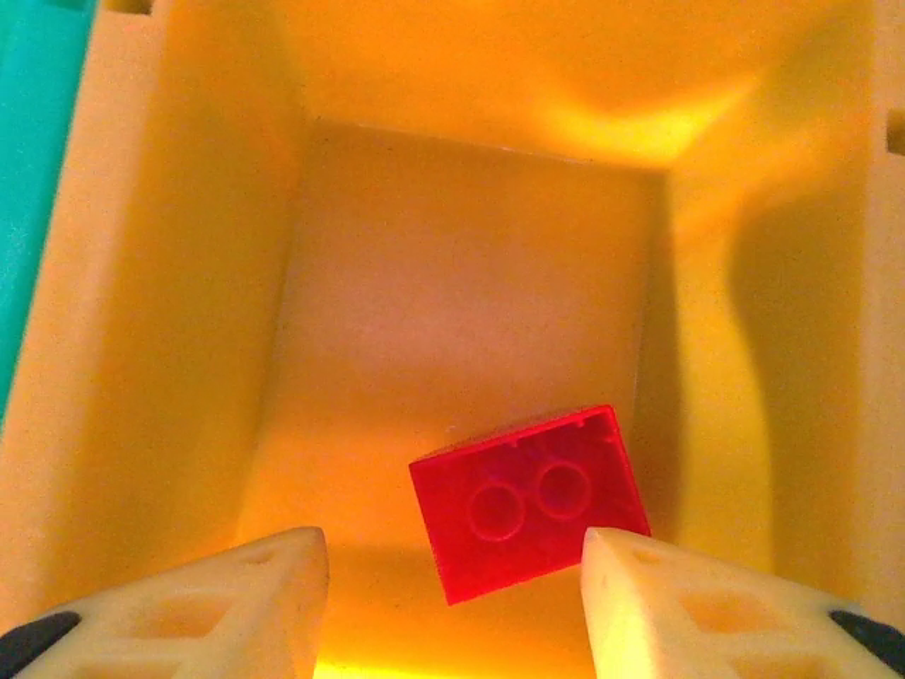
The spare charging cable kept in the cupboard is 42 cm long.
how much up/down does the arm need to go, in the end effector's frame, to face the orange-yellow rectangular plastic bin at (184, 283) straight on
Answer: 4.3 cm up
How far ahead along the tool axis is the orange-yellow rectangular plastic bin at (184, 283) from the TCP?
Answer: 1.6 cm
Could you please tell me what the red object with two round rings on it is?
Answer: It is a plastic toy building brick.
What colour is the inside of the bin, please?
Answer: Orange-yellow
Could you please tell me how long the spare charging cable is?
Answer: 42 cm
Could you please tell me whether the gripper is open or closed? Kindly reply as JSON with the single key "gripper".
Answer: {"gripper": "open"}
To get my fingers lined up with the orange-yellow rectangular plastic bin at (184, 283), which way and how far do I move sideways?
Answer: 4.4 cm to the left
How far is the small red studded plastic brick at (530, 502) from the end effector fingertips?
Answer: 2.7 cm
